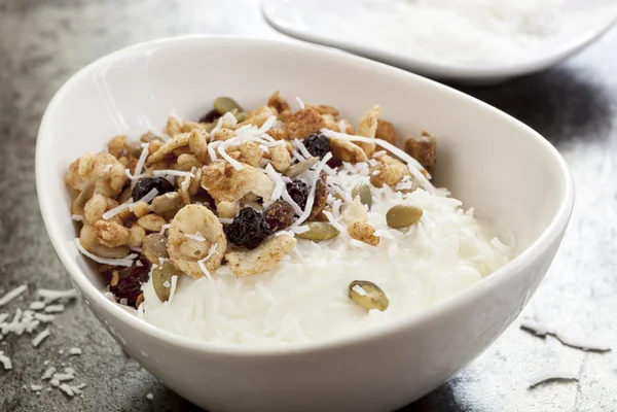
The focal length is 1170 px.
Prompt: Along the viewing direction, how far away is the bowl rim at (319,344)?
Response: 26 centimeters

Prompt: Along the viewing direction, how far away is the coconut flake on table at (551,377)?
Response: 34 centimeters

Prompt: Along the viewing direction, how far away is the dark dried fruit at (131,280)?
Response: 32 centimeters

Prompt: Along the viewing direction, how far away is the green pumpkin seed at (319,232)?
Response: 32 centimeters

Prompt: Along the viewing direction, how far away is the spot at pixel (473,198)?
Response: 35 centimeters

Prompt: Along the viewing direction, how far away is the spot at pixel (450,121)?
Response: 36 centimeters

